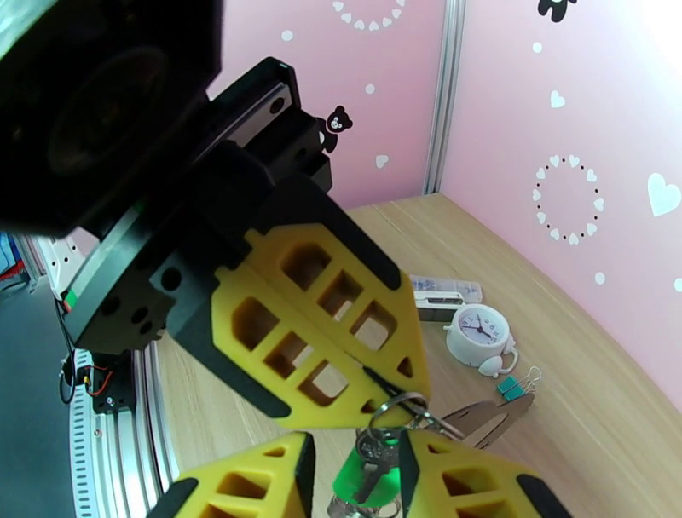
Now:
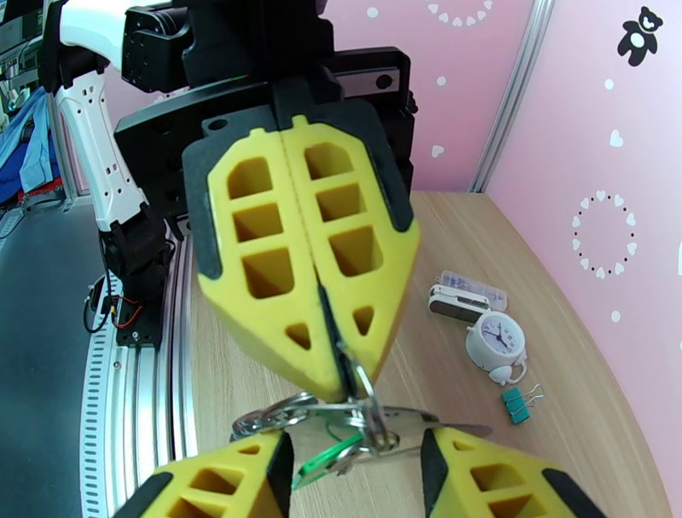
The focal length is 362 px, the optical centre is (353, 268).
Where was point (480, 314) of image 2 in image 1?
[455, 311]
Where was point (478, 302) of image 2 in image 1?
[451, 299]
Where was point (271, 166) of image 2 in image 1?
moved
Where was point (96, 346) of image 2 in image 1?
[76, 417]
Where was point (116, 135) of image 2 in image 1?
moved
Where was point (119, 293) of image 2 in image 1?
[90, 363]
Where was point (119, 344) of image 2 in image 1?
[97, 412]
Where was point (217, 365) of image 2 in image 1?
[193, 417]
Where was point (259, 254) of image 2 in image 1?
moved
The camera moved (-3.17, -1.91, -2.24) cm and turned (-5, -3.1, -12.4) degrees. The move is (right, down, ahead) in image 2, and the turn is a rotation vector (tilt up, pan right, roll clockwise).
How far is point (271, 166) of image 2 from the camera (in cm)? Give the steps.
In image 1: it moved, so can't triangulate
Depth by eye ≈ 8.1 cm
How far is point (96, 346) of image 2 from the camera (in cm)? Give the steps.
In image 1: (76, 417)
Lens distortion: too large to triangulate
Depth by eye ≈ 38.4 cm
